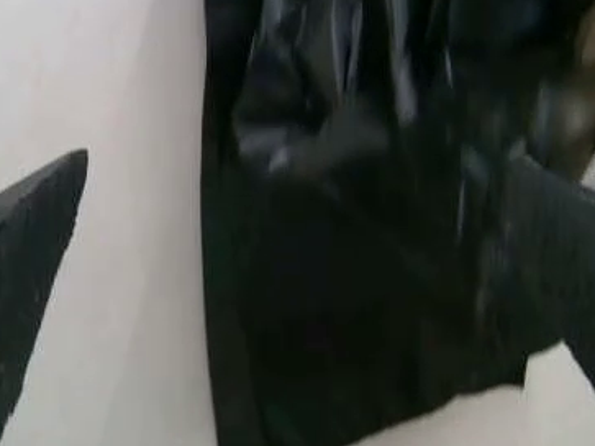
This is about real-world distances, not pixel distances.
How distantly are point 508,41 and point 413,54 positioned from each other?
3.14 inches

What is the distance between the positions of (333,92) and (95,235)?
203 mm

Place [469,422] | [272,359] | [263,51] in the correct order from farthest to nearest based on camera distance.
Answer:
[469,422]
[272,359]
[263,51]

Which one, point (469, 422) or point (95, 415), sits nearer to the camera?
point (95, 415)

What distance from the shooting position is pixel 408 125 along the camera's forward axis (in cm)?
39.7

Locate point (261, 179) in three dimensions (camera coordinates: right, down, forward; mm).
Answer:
(-26, -24, 382)

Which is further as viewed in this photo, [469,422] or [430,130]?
[469,422]

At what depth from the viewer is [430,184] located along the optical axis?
419 mm

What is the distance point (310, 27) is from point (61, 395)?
11.92 inches

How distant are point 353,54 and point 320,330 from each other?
166 mm

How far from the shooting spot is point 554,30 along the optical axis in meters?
0.413

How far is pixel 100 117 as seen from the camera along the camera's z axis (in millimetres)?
383

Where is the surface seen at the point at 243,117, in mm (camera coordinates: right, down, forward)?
(-38, -55, 365)

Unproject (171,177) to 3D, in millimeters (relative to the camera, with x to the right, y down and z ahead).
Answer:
(-102, -27, 419)

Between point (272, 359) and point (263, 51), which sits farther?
point (272, 359)

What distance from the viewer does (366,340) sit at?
450 millimetres

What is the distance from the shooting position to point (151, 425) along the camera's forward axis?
47.7cm

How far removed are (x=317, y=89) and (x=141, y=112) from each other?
0.136m

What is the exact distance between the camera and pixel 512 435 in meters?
0.688

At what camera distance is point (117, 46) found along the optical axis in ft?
1.225

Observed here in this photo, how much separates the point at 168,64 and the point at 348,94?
5.40 inches

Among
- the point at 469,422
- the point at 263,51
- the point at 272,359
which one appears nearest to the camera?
the point at 263,51

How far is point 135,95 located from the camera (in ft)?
1.276
